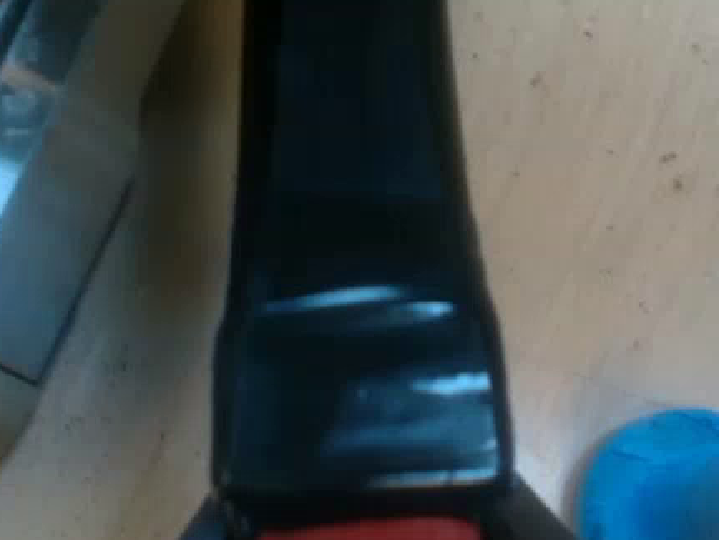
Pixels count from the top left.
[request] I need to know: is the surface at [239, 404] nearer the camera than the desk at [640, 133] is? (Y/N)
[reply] Y.
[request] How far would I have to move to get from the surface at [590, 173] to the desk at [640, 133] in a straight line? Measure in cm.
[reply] 1.7 centimeters.
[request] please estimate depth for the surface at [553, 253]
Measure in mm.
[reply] 247 millimeters.
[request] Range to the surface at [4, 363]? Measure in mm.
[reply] 196 millimeters.
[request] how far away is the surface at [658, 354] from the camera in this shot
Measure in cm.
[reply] 24.2 centimeters.
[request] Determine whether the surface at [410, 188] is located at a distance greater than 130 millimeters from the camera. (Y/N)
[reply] N.
